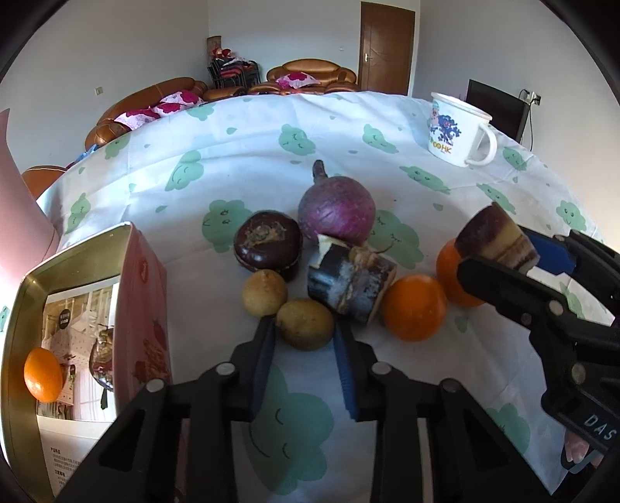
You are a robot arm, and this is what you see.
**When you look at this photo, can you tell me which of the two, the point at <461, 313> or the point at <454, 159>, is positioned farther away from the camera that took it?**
point at <454, 159>

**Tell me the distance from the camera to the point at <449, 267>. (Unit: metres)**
0.123

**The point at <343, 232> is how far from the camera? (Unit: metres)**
0.132

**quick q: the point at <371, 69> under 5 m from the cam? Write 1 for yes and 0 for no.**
1

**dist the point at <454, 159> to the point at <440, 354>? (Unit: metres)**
0.295

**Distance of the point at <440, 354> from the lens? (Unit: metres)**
0.113

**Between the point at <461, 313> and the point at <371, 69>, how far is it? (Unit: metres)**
4.322

